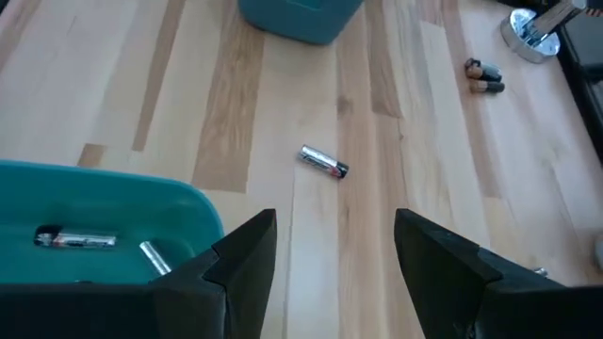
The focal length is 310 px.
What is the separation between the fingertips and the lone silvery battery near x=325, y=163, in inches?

7.3 inches.

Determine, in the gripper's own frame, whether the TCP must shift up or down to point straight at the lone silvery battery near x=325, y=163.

Down.

